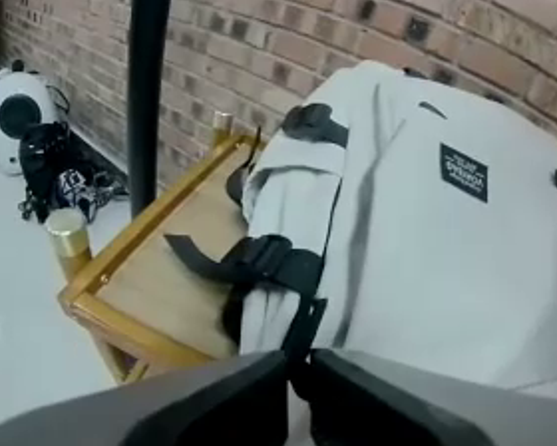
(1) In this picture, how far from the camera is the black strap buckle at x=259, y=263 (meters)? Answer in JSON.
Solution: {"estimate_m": 0.158}
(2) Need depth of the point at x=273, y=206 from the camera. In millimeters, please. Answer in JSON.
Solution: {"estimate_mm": 193}
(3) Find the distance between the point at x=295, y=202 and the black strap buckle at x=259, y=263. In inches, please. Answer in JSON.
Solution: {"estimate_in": 1.9}
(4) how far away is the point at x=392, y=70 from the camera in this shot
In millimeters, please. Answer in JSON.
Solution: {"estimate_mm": 280}
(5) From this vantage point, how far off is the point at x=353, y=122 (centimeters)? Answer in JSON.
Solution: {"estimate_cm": 21.6}
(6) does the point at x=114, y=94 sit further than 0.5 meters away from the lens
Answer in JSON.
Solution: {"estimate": true}
